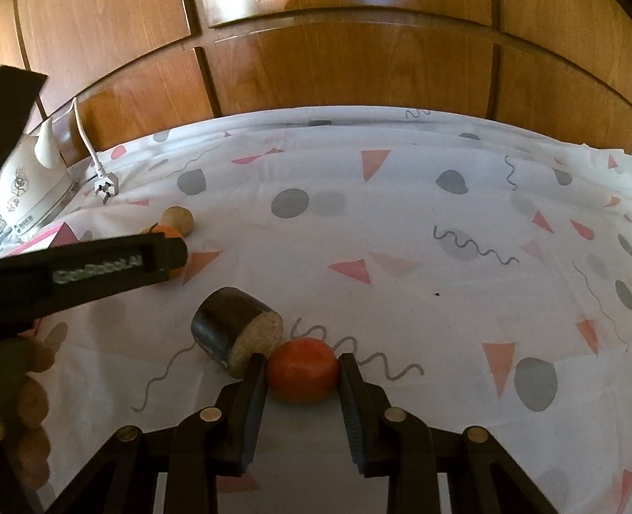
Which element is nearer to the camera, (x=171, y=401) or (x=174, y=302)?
(x=171, y=401)

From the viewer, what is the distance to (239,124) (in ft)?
1.093

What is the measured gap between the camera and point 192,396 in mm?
112

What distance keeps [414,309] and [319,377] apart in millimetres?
68

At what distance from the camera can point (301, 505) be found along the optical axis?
0.253 feet

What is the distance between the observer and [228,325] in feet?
0.351

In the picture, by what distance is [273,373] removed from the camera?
102 mm

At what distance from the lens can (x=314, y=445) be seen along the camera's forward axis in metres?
0.096

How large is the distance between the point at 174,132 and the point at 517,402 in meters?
0.442

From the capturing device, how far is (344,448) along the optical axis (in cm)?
9.5

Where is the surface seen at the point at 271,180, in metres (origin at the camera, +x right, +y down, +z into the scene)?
(-0.036, -0.065, 0.229)

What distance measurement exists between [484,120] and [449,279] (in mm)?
291

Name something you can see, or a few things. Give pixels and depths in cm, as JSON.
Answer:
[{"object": "red-orange fruit", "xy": [301, 369], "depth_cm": 10.0}]

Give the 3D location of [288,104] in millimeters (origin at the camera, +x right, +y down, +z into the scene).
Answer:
(-34, -206, 337)

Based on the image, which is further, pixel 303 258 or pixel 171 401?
pixel 303 258

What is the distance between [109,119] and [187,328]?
0.432m

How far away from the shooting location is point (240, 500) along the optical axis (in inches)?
3.06

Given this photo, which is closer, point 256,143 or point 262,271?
point 262,271
